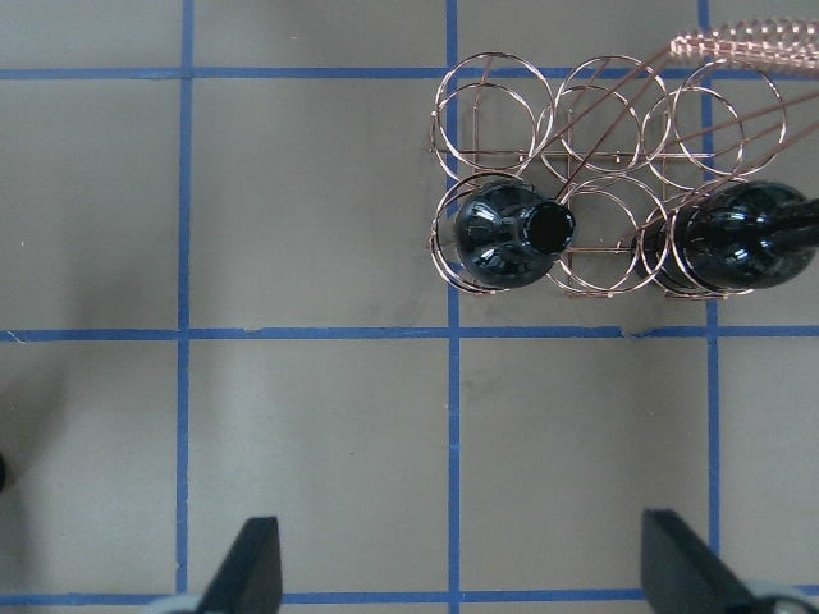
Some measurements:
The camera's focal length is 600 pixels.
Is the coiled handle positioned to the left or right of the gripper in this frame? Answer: right
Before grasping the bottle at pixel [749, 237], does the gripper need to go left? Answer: no
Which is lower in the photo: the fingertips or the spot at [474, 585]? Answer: the spot at [474, 585]
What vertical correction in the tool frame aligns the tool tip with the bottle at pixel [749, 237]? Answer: up: 0.08m
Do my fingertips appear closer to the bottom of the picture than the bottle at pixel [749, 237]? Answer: yes
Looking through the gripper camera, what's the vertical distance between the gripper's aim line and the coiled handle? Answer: up: 0.15m
